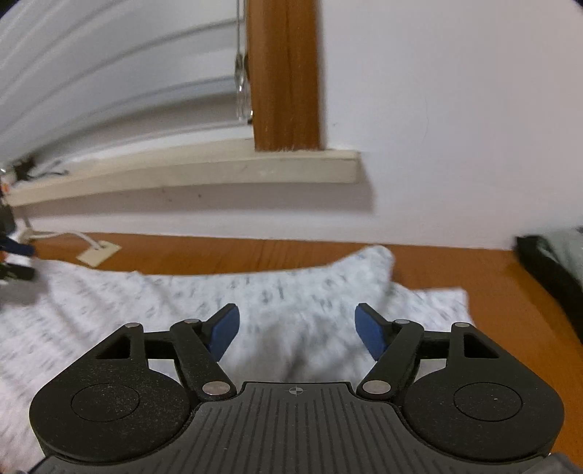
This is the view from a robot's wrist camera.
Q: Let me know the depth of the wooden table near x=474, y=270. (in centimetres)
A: 27.0
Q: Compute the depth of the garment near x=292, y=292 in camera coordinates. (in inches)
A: 8.9
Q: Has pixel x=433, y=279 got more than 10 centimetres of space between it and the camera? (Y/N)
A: Y
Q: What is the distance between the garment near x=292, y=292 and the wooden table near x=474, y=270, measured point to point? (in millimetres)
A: 215
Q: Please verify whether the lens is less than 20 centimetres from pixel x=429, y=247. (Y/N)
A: N
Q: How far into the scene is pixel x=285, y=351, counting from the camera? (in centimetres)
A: 17.9
